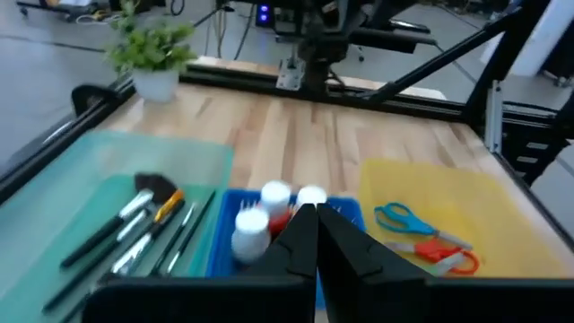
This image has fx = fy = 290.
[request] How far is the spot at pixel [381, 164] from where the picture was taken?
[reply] 394 mm
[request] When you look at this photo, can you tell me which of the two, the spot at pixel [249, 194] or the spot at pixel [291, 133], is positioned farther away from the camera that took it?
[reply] The spot at pixel [291, 133]
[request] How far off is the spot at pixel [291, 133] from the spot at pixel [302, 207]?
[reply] 446 mm
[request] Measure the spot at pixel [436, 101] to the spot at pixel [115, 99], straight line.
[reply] 693 mm
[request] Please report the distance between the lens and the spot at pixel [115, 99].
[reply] 528 mm
